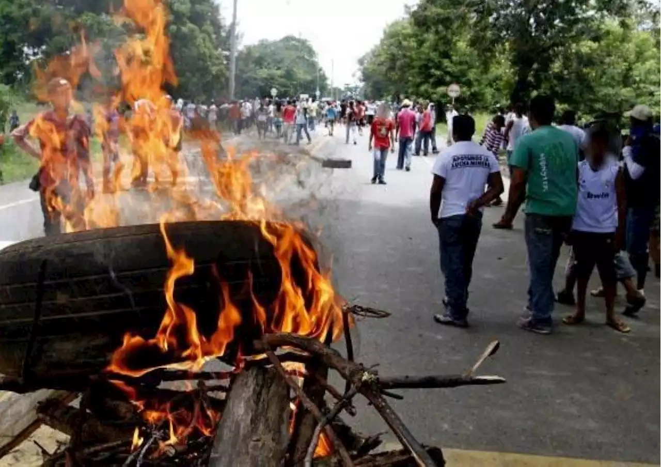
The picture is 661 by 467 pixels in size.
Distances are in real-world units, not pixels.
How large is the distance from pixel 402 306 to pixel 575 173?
80.9 inches

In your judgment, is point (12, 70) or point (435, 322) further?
point (12, 70)

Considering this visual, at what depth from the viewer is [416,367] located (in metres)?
5.57

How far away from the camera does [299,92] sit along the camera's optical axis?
69.5 ft

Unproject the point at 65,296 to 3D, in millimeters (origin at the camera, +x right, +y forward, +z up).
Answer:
(-962, 2738, -228)

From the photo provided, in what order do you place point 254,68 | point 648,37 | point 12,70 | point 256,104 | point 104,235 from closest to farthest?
1. point 104,235
2. point 254,68
3. point 256,104
4. point 12,70
5. point 648,37

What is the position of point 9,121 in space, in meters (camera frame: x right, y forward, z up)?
(-7.90, 18.56, 2.76)

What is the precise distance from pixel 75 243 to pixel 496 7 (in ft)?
43.6

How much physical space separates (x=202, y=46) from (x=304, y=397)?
5460mm

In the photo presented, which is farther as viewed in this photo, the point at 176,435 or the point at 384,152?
the point at 384,152

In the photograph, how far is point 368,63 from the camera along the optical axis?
261ft

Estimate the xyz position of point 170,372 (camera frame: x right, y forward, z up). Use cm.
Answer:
(-65, 305, -56)

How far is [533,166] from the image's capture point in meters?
6.22

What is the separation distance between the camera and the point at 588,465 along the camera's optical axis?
392 cm

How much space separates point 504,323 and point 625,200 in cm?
149

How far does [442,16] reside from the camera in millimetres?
16250

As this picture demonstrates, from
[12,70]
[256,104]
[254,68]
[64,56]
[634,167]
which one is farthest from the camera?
[12,70]

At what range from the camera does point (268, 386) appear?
274cm

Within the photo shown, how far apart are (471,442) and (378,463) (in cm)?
185

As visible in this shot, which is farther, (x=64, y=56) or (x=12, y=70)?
(x=12, y=70)

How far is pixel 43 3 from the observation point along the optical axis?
35.2 feet

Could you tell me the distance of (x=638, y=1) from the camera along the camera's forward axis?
41.1 feet

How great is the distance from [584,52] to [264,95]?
10996 mm
